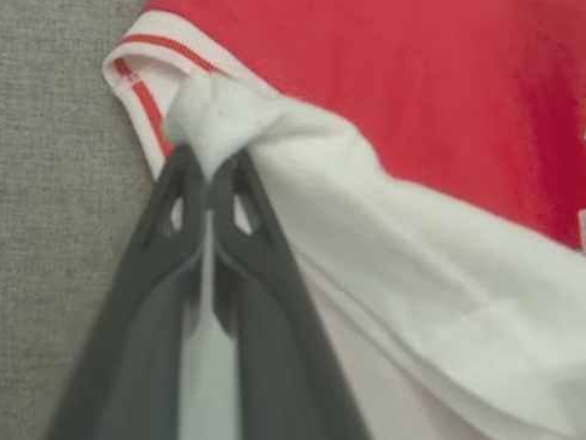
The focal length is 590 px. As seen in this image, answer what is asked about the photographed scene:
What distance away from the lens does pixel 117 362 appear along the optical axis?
0.063 m

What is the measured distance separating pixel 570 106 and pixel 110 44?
0.142 m

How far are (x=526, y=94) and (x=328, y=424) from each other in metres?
0.166

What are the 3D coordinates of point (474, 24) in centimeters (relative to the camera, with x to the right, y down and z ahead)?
(6.2, -6.8, 20.8)

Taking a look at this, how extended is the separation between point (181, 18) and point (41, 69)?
4.3cm

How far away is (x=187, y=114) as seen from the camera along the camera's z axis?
0.313 feet

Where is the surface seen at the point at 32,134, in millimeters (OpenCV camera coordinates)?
(-69, -22, 146)

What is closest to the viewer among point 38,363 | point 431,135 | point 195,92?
point 195,92

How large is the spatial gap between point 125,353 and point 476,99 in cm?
16.1

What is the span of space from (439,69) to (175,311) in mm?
150

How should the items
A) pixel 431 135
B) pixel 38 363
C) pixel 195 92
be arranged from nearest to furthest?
1. pixel 195 92
2. pixel 38 363
3. pixel 431 135

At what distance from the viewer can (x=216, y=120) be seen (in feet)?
0.302

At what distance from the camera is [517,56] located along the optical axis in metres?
0.206

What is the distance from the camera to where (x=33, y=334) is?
0.430 feet

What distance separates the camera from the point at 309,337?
2.82 inches

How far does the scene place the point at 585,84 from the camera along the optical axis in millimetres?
193

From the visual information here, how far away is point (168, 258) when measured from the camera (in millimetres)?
76

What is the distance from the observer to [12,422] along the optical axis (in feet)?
0.408

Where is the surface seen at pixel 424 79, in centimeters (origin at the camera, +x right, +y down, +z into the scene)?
(4.1, -4.5, 19.2)

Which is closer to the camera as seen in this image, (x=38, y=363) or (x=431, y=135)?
(x=38, y=363)

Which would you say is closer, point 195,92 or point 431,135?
point 195,92

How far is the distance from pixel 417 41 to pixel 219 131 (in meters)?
0.126
